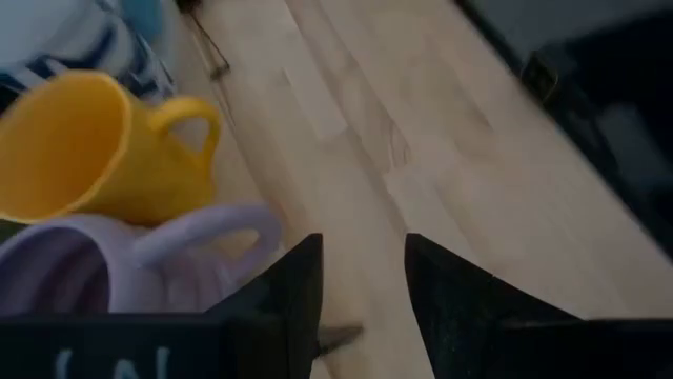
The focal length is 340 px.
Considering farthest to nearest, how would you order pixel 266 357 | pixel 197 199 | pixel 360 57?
pixel 360 57 > pixel 197 199 > pixel 266 357

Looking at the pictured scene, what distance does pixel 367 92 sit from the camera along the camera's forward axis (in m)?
0.43

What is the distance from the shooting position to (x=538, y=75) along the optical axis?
14.16 inches

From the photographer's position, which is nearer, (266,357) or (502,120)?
(266,357)

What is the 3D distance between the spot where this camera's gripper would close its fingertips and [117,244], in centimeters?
10.9

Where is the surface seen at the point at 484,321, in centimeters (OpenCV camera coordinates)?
(2.6, 2.3, 6.1)

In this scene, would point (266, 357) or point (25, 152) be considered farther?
point (25, 152)

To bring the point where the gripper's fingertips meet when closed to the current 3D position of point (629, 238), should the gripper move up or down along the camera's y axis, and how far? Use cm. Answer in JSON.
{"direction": "down", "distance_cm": 2.5}

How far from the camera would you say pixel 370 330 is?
0.34 meters

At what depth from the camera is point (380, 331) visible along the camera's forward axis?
1.121ft

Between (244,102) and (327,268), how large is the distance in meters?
0.26

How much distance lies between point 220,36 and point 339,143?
27.2 centimetres

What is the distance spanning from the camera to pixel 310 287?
8.0 cm

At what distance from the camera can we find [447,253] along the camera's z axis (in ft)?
0.29

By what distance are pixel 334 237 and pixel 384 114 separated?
163mm

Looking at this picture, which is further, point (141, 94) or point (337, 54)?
point (337, 54)

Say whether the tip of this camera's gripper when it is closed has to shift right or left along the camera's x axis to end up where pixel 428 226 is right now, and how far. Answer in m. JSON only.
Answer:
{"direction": "right", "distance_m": 0.086}

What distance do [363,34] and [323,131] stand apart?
155 millimetres

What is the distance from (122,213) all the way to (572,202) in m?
0.40

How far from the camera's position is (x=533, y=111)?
1.271ft

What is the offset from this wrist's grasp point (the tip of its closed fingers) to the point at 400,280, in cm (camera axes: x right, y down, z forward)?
(5.4, 7.2, 24.4)

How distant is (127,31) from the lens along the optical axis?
230mm

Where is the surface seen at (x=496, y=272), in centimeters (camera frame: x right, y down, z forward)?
(15.9, 7.9, 34.0)

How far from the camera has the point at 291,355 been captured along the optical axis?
0.06 metres

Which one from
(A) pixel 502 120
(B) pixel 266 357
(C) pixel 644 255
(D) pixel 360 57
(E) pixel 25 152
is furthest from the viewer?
(D) pixel 360 57

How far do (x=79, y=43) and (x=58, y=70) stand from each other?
0.02 meters

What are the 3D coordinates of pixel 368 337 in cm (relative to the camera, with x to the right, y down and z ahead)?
(3.0, 14.5, 34.2)
